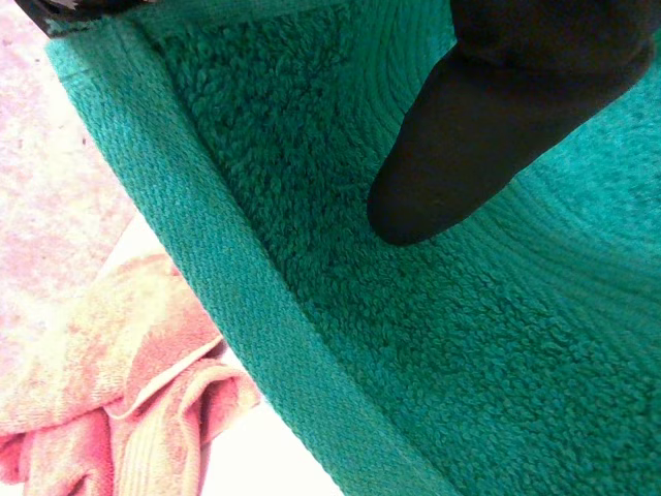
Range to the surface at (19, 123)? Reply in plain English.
Depth: 47.0 centimetres.

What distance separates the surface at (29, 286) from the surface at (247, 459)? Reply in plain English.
I'd say 46.5 centimetres.

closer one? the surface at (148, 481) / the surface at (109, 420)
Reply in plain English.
That's the surface at (148, 481).

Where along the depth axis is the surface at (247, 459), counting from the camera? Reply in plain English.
That's 21.7 centimetres.

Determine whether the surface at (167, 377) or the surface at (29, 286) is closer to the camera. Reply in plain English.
It looks like the surface at (167, 377) is nearer.

